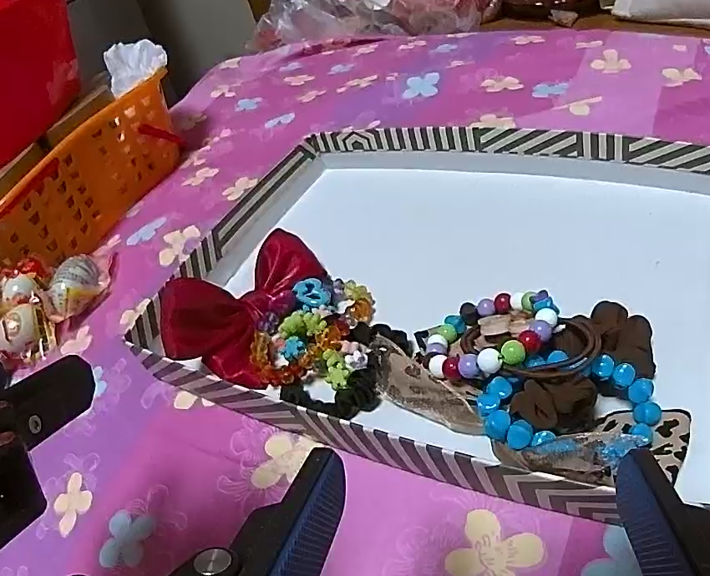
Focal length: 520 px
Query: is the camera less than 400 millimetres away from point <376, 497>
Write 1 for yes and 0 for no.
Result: 1
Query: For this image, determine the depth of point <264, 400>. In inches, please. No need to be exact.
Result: 9 inches
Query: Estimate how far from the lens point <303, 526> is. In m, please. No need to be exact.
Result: 0.09 metres
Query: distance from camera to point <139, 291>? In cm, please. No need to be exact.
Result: 40 centimetres
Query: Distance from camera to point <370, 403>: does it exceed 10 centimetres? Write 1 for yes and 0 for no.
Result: 1
